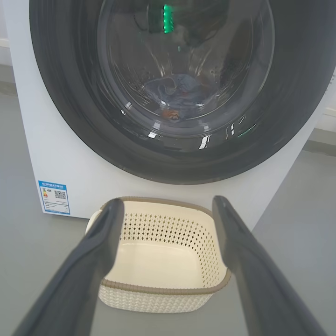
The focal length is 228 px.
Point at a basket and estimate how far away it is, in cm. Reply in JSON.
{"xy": [161, 299], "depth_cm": 38.8}
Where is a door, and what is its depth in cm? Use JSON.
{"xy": [310, 92], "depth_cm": 37.1}
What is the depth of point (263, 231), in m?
0.71
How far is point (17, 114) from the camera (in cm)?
95.4
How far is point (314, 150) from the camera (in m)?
1.36
